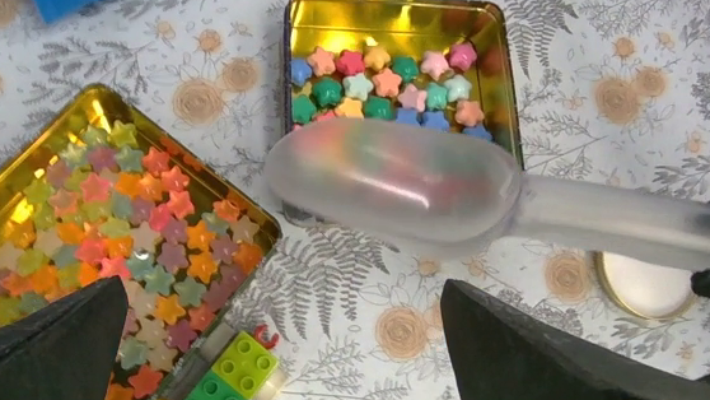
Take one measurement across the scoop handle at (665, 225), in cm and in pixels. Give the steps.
True size: about 2.6 cm
Edges: (659, 263), (670, 198)
Size in the image = sqrt((670 - 659)^2 + (263 - 198)^2) = 66 px
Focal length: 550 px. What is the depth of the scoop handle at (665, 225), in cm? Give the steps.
Depth = focal length * true size / size in the image = 550 * 2.6 / 66 = 21.7 cm
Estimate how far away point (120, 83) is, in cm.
43.0
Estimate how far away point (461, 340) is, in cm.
13.0
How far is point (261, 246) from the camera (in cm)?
40.4
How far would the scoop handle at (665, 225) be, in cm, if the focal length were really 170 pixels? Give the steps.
Depth = focal length * true size / size in the image = 170 * 2.6 / 66 = 6.7 cm
